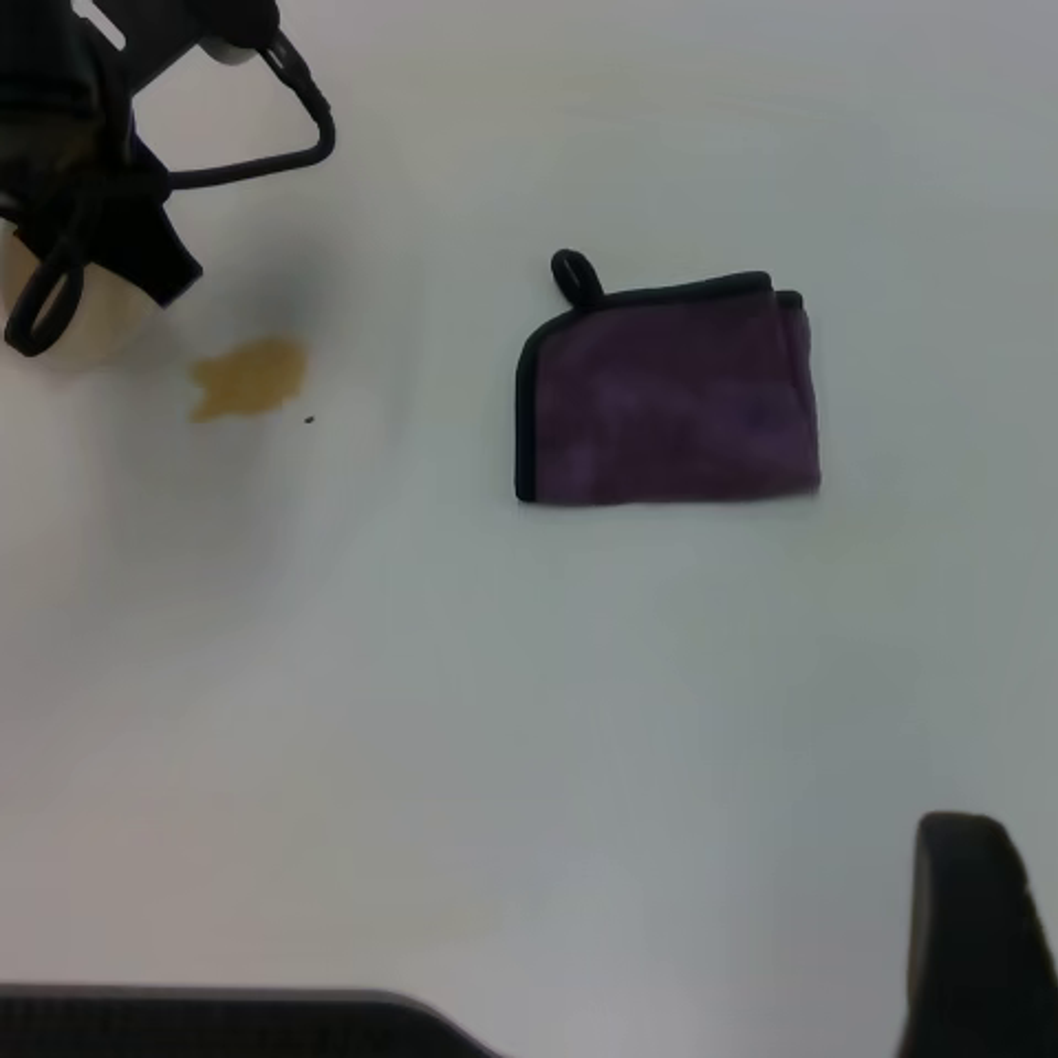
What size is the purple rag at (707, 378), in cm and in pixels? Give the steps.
Actual span ≈ 12.6 cm
Edges: (519, 378), (810, 378)
Apparent span = 810 - 519 = 291 px
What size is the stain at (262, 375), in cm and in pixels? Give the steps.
Actual span ≈ 4.6 cm
Edges: (197, 384), (304, 371)
Apparent span = √((304 - 197)² + (384 - 371)²) = 108 px
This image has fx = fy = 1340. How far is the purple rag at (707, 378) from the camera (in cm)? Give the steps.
Depth = focal length · actual span / apparent span = 1340 · 12.6 / 291 = 58.0 cm
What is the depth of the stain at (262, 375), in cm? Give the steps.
Depth = focal length · actual span / apparent span = 1340 · 4.6 / 108 = 57.1 cm
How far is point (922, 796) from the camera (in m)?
0.489
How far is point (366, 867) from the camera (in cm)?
47.6
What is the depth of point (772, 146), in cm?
67.6
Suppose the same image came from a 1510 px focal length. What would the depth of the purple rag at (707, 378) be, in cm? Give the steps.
Depth = focal length · actual span / apparent span = 1510 · 12.6 / 291 = 65.4 cm
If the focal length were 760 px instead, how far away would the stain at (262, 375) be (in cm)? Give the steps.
Depth = focal length · actual span / apparent span = 760 · 4.6 / 108 = 32.4 cm
